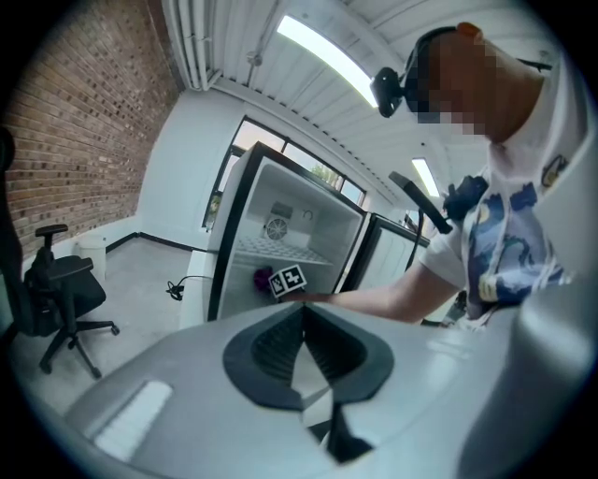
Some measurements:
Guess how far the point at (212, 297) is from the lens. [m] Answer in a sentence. Along the camera's viewing axis, the point at (212, 297) is 0.250 m out.
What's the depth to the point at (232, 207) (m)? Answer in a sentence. In this image, the depth of the point at (232, 207) is roughly 0.230 m.
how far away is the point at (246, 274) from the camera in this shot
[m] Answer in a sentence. Measured from the camera, the point at (246, 274) is 0.492 m away.
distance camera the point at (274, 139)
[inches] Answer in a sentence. The distance between the lens and the point at (274, 139) is 90.5 in.
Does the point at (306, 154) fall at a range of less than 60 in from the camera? no
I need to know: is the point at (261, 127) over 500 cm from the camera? no
